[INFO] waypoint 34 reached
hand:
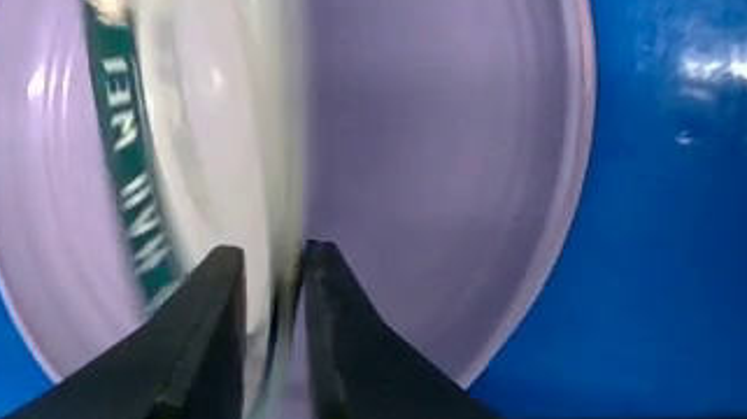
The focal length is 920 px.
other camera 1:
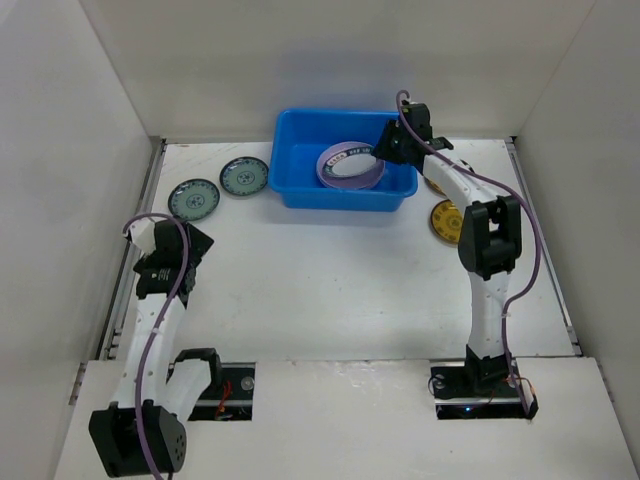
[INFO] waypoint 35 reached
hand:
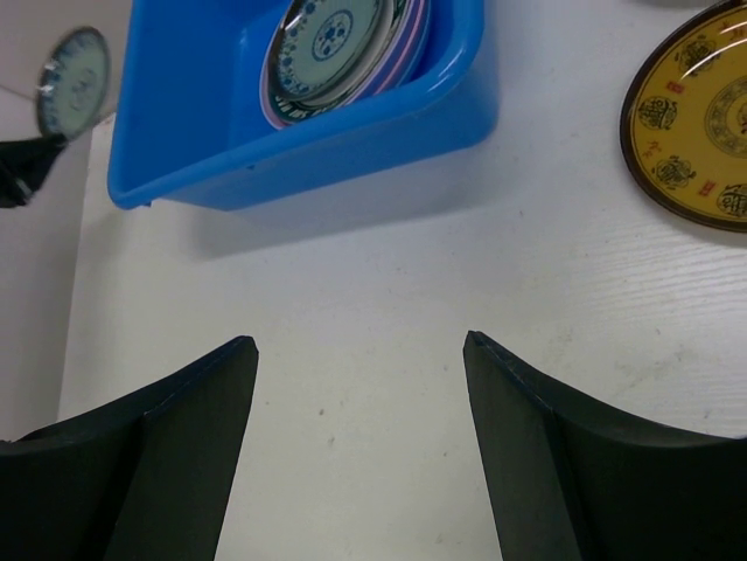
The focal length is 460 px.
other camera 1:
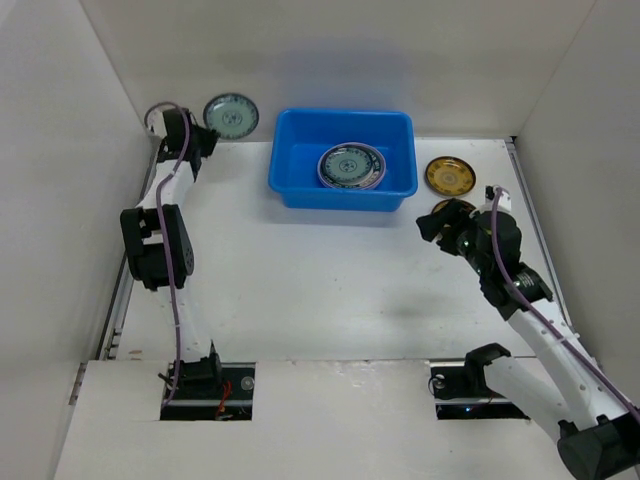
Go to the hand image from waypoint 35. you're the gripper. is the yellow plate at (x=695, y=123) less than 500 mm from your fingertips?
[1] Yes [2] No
1

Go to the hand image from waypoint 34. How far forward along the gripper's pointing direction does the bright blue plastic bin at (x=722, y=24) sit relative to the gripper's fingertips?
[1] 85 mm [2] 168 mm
1

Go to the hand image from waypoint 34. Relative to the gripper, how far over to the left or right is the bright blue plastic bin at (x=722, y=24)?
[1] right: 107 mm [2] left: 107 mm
1

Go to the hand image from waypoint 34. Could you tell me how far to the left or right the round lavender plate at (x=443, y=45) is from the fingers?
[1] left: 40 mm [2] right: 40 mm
2

